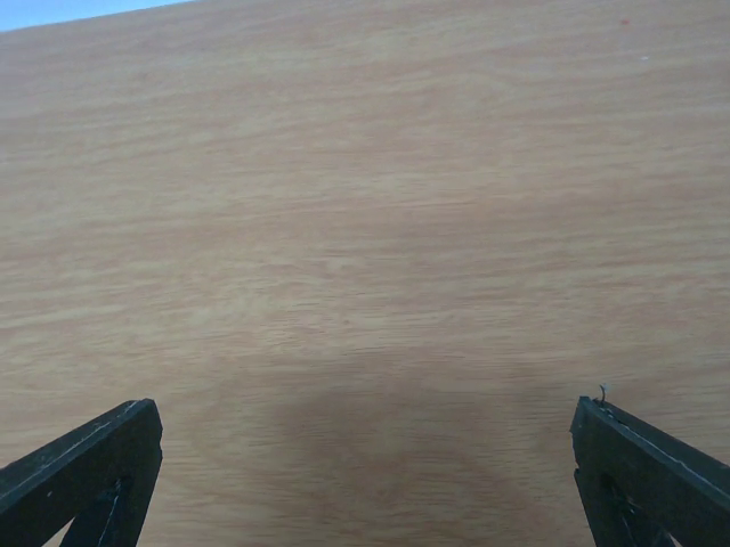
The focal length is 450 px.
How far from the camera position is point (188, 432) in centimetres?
14.5

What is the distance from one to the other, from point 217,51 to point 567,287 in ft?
0.971

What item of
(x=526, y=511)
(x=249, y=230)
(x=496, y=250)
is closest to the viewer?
(x=526, y=511)

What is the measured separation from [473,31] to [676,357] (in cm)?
24.2

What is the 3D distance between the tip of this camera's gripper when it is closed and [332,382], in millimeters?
55

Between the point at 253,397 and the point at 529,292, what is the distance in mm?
103

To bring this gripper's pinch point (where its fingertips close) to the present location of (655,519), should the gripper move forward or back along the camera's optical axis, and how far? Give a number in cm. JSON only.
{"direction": "back", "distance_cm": 2.6}

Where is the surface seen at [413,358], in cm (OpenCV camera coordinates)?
(1.7, 3.0, 15.1)

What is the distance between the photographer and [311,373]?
15.3 centimetres

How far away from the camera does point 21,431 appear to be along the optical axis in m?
0.153

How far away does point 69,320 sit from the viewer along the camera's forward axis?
182 millimetres

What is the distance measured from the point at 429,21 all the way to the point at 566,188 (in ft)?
0.623

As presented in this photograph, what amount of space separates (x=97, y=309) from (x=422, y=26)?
26.9 cm

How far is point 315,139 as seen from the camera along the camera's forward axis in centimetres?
23.9

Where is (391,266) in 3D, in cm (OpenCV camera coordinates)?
(1.2, -0.2, 17.7)

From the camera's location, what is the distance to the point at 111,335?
0.174 m

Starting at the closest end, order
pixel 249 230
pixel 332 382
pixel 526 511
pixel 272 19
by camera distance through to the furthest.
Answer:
pixel 526 511 < pixel 332 382 < pixel 249 230 < pixel 272 19

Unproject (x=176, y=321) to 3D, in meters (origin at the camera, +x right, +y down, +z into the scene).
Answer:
(-0.072, 0.020, 0.174)

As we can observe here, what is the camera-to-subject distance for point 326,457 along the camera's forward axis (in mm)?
134

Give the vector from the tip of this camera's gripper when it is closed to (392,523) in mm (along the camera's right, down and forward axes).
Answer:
(8, 35, 25)

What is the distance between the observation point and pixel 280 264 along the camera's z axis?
185mm

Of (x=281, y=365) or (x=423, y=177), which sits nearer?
(x=281, y=365)

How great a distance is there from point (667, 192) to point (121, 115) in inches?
12.03

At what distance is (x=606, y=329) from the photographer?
0.148 m

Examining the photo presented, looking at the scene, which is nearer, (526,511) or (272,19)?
(526,511)

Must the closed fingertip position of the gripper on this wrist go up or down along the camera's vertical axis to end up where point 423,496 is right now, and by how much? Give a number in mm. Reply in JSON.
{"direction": "down", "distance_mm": 29}

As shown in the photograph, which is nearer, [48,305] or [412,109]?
[48,305]
